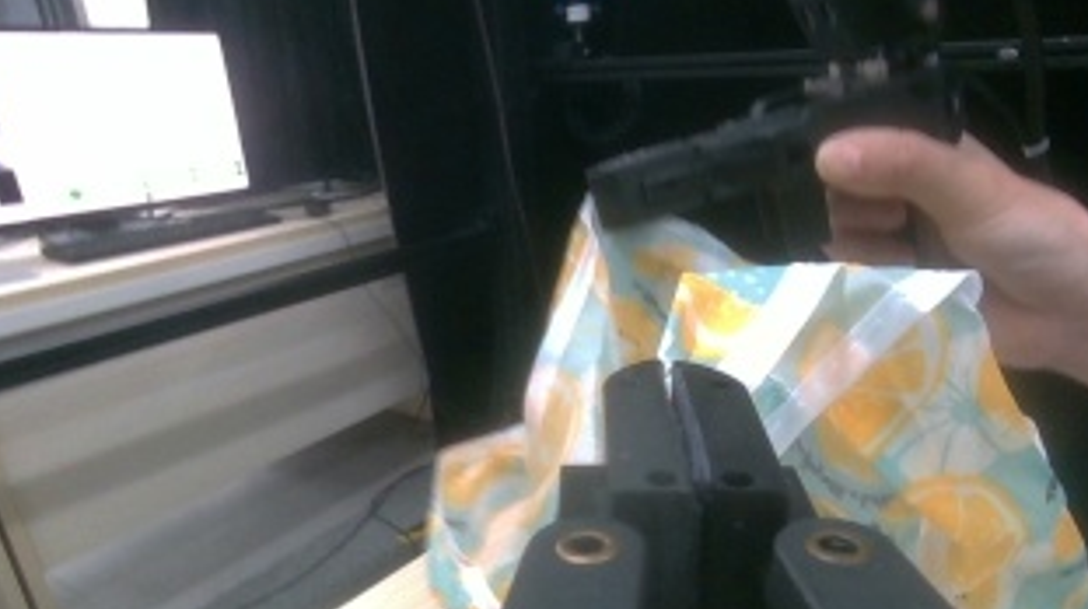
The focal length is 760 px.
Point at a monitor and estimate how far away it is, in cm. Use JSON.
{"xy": [40, 127], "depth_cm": 147.2}
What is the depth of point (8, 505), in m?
1.234
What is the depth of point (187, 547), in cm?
174.3
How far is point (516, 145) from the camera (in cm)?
156.0
